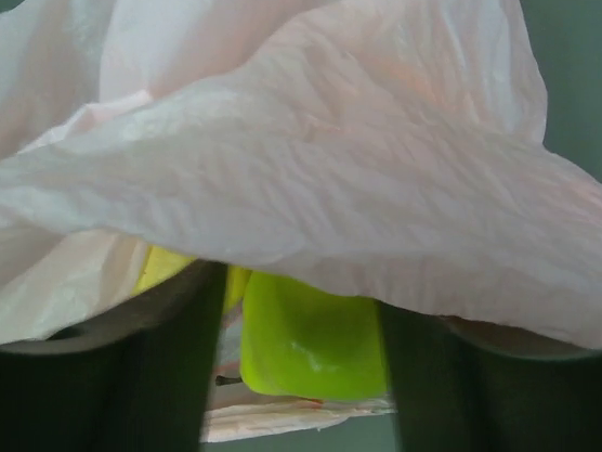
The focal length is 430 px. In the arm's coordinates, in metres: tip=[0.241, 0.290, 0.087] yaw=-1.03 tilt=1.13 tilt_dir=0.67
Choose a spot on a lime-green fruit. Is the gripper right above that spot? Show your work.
Lime-green fruit: pixel (310, 340)
Spot straight below the gripper: (339, 268)
Error right in the image ≈ 0.005 m, after correcting for the viewing angle (in raw pixels, the point is left of the landing spot)
Error up in the image ≈ -0.029 m
Image right, in the arm's axes = (cos(yaw), sin(yaw)) = (cos(-1.03), sin(-1.03)) = (0.515, -0.857)
Image up, in the arm's axes = (-sin(yaw), cos(yaw)) = (0.857, 0.515)
Move = error right × image right + error up × image up = 0.005 × (0.515, -0.857) + (-0.029) × (0.857, 0.515) = (-0.022, -0.019) m
Goal = tip + move = (0.241, 0.290) + (-0.022, -0.019) = (0.219, 0.271) m
Length of the move = √((-0.022)² + (-0.019)²) = 0.029 m
Lined up (within 0.02 m)? 0.029 ≥ 0.02, so no
